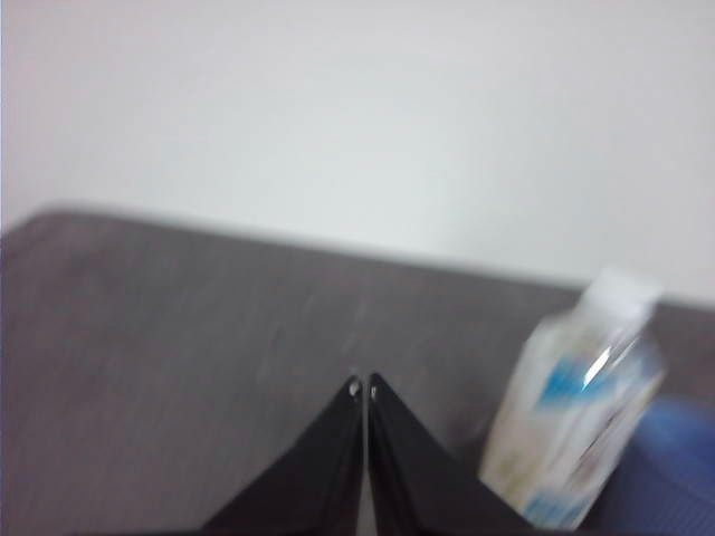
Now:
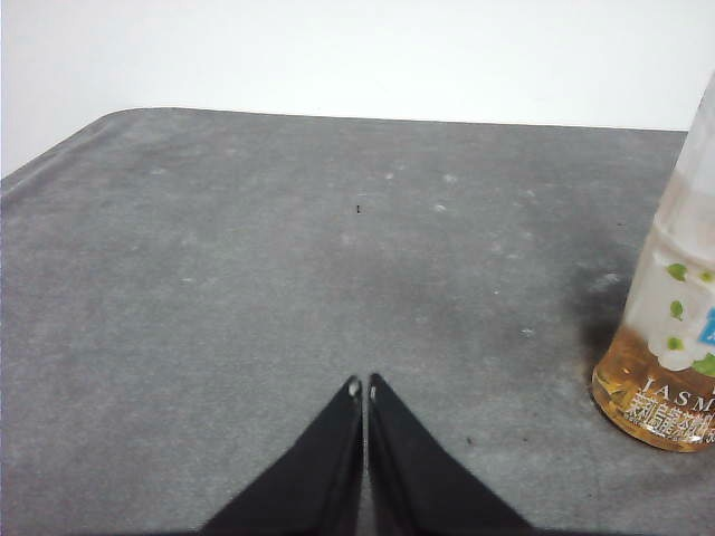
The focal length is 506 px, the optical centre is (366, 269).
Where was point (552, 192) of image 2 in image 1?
[447, 330]
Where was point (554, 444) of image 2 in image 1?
out of view
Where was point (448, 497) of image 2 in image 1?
on the gripper
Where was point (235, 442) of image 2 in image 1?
out of view
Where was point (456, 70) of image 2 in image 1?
[374, 207]
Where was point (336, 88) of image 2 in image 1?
[268, 210]
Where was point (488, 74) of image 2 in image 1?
[401, 213]
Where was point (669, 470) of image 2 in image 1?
out of view
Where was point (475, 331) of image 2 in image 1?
hidden
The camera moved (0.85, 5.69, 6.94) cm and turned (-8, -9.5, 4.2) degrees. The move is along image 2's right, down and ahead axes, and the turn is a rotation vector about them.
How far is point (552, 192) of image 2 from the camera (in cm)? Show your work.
Same point in image 1: (447, 330)
Lens distortion: small
With the camera's turn undone = (447, 330) rotated by (8, 9.5, -4.2) degrees = (537, 251)
Shift in y = 251 - 192 = 59 px
Pixels from centre = 251 - 269 = -18 px
Depth = (focal length · move down - pixels from centre · move ahead) / shift = (506 · 5.69 - (-18) · 6.94) / 59 = (2879.14 - (-124.92)) / 59 = 3004.06 / 59 = 50.9 cm
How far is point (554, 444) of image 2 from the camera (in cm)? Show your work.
Same point in image 1: out of view, so can't triangulate
Depth ≈ 25.8 cm
